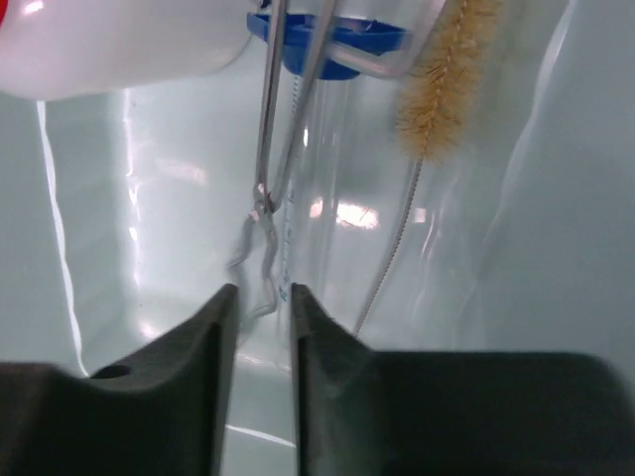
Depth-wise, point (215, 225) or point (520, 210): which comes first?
point (520, 210)
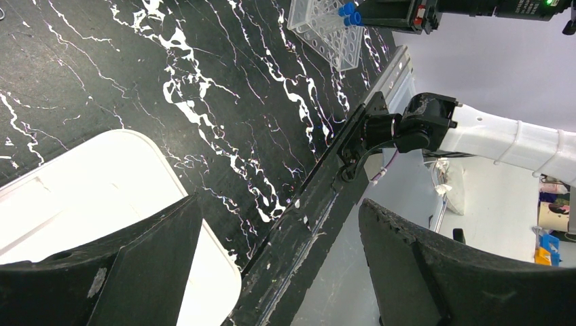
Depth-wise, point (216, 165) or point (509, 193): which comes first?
point (216, 165)
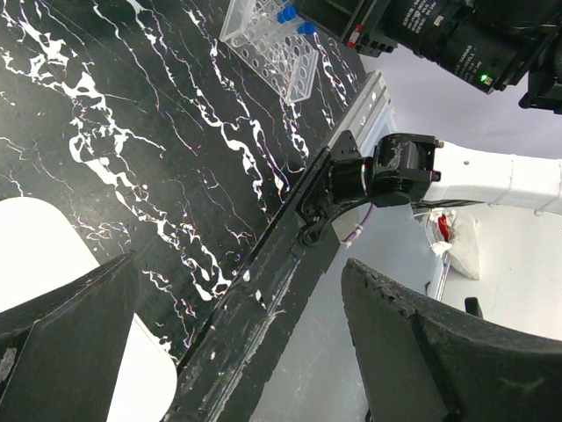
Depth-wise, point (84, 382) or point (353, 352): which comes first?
point (84, 382)
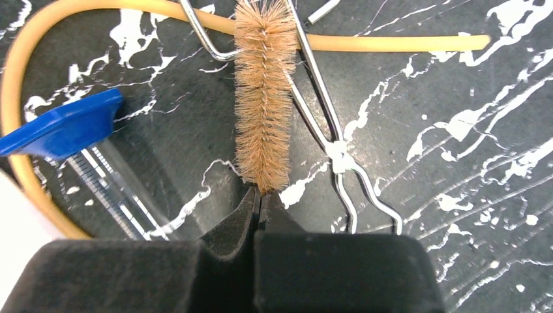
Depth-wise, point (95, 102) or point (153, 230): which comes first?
point (95, 102)
